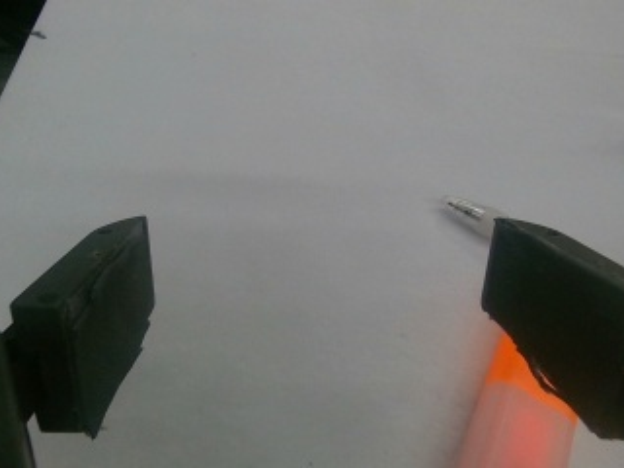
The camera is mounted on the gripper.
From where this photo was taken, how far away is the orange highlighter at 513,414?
about 12 cm
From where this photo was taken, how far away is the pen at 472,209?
about 19 cm
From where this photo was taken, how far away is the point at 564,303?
about 8 cm
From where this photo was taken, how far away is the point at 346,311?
about 15 cm
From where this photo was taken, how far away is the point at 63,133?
about 17 cm
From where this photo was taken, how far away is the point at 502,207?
about 19 cm
